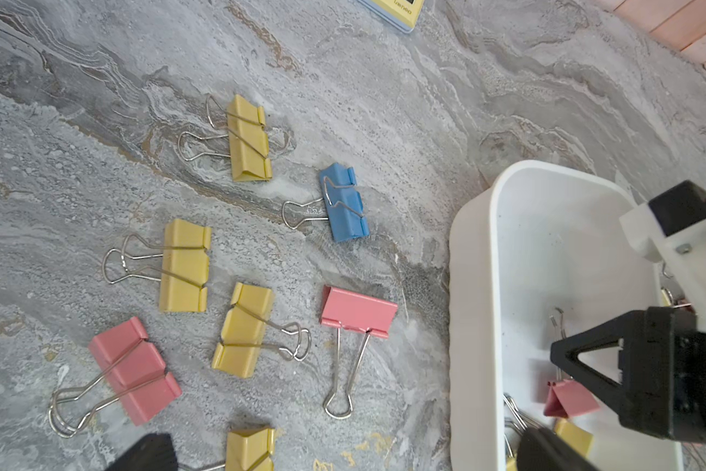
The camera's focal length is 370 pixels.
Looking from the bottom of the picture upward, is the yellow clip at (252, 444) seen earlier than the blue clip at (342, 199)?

yes

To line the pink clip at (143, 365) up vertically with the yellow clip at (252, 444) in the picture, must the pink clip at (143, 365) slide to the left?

no

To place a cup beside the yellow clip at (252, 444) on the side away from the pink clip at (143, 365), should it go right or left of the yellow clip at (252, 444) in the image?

right

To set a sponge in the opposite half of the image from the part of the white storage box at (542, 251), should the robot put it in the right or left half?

left

